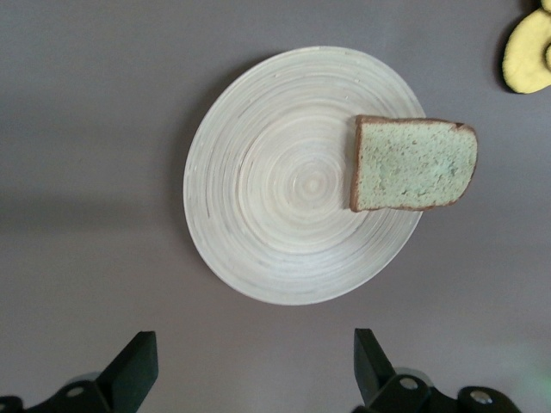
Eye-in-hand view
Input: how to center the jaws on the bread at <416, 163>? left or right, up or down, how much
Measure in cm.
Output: 17 right / 10 up
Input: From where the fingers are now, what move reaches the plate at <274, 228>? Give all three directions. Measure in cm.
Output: 1 right / 2 up / 24 forward
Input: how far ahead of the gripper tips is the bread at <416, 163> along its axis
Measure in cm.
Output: 23
